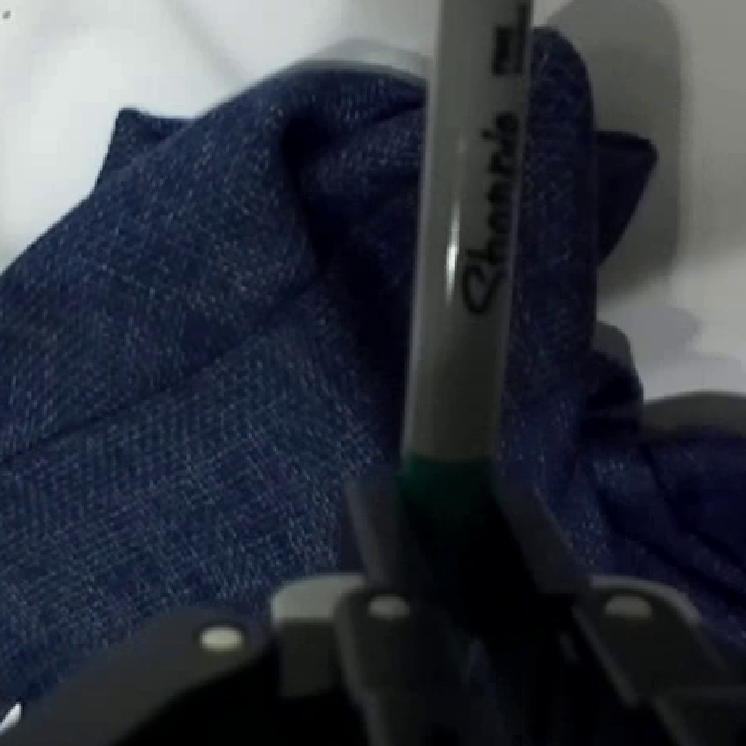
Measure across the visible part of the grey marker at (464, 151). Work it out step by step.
True size ≈ 1.2 cm
Edges: (424, 148), (524, 156)
Size in pixels = √((524 − 424)² + (156 − 148)²) = 100 px
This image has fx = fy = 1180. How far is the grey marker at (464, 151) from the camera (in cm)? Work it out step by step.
Depth = focal length × true size / size in pixels = 1180 × 1.2 / 100 = 14.2 cm
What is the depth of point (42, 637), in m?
0.381
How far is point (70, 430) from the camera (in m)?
0.375
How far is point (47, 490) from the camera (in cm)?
37.6
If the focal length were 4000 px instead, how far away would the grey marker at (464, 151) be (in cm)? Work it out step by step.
Depth = focal length × true size / size in pixels = 4000 × 1.2 / 100 = 48.0 cm
